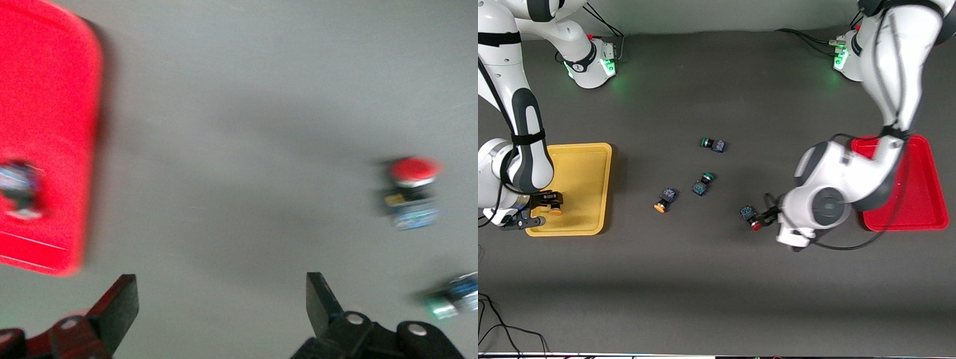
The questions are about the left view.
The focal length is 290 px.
(1) How would the gripper need to translate, in its own coordinates, for its tips to touch the red tray at (44, 112) in millimetres?
Solution: Approximately 207 mm to the left, 126 mm up and 164 mm forward.
(2) What distance is the button at (19, 187) from the camera at in millimetres?
Solution: Depth: 334 mm.
(3) For the fingers to point straight at the button at (19, 187), how much horizontal and vertical travel is needed in millimetres?
Solution: The offset is 249 mm to the left and 42 mm up.
